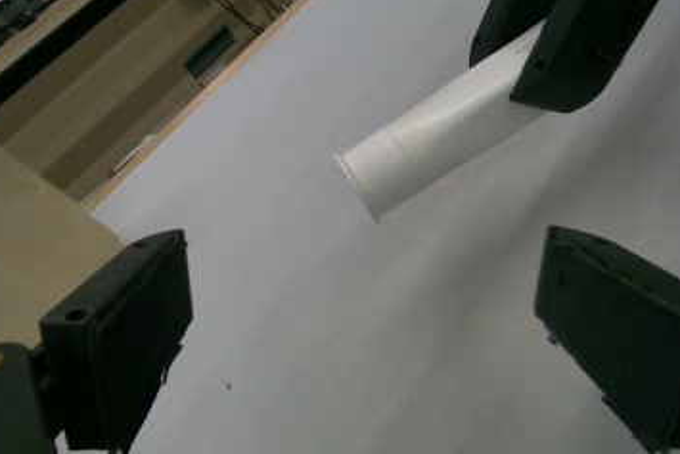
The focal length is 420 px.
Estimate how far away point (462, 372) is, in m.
0.14
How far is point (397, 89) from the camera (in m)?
0.27
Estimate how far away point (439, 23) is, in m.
0.29
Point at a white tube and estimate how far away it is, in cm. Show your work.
Pixel: (468, 117)
Edge pixels: (438, 92), (477, 153)
Apparent size = √((477 − 438)² + (153 − 92)²) = 72 px
True size ≈ 2.3 cm
Distance = focal length × true size ÷ apparent size = 420 × 2.3 ÷ 72 = 13.4 cm
